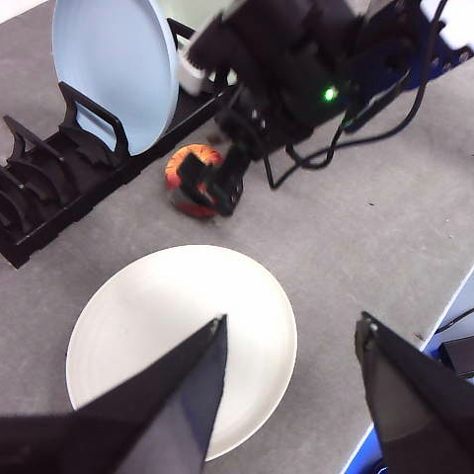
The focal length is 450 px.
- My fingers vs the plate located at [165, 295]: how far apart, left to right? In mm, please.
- Just about 126 mm to the left.
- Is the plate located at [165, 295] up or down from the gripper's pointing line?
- Move down.
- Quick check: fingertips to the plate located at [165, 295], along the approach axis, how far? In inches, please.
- 11.0 in forward.
